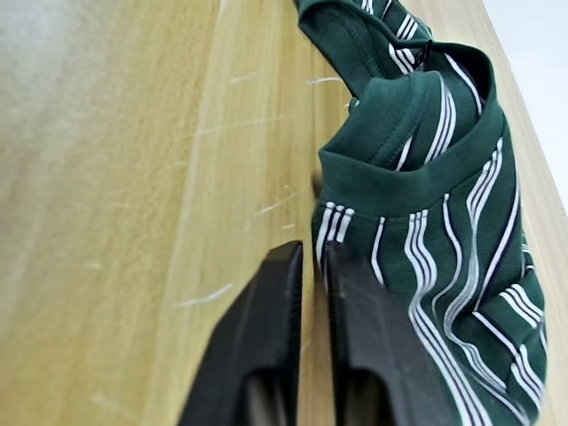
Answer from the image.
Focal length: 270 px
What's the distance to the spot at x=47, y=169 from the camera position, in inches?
Somewhere near 3.2 in.
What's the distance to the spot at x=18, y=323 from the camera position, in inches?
Somewhere near 2.7 in.
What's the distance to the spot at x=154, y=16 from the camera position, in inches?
Somewhere near 4.5 in.
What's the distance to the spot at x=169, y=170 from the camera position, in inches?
Somewhere near 4.0 in.
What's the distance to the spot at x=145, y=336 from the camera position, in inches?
Somewhere near 3.2 in.
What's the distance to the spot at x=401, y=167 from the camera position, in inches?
Somewhere near 4.8 in.
